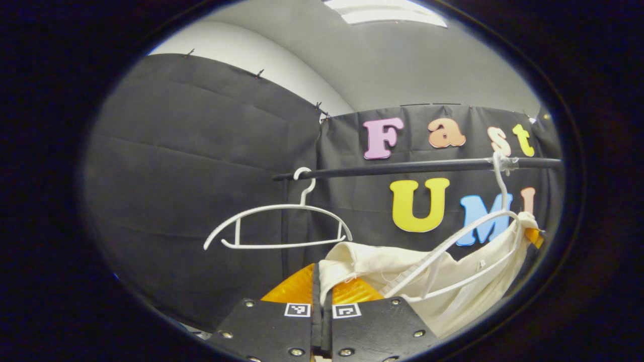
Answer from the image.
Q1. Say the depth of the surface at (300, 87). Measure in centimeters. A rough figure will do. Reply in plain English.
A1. From the lens, the surface at (300, 87) is about 148cm away.

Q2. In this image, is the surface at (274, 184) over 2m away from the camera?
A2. Nope

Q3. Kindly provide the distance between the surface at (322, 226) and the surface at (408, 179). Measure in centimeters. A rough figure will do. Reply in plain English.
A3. In the real scene, the surface at (322, 226) and the surface at (408, 179) are separated by 58cm, point to point.

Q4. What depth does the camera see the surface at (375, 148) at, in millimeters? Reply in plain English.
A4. The surface at (375, 148) has a depth from the camera of 990mm.

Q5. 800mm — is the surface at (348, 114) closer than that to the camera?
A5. Nope

